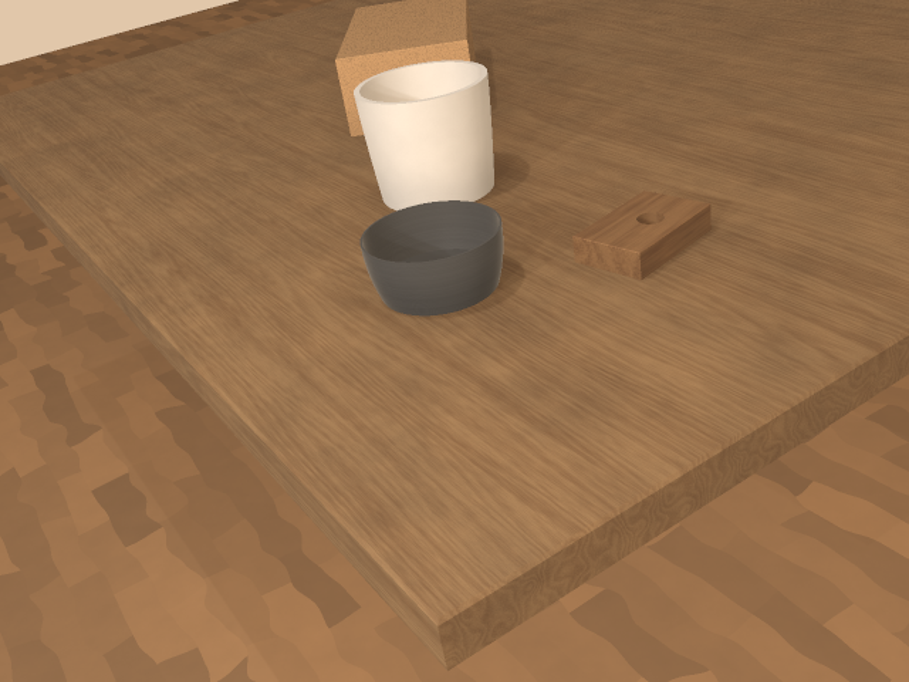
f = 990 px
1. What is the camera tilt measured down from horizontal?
Around 30 deg
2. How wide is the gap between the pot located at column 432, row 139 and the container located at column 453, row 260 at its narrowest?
Around 72 millimeters
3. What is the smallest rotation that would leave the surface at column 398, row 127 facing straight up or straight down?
Around 87 deg
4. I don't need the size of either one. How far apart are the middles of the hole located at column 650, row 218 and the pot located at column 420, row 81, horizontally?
Around 204 millimeters
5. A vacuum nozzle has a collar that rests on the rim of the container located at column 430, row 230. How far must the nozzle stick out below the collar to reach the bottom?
Around 33 millimeters
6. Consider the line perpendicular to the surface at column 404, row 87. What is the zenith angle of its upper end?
Around 87 deg
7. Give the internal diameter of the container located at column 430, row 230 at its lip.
Around 87 millimeters
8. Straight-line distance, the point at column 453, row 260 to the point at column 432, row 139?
Around 159 millimeters
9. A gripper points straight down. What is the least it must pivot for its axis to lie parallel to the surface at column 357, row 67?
Around 0 deg
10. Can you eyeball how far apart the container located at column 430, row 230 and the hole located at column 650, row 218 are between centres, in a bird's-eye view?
Around 140 millimeters
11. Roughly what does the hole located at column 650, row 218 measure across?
Around 18 millimeters
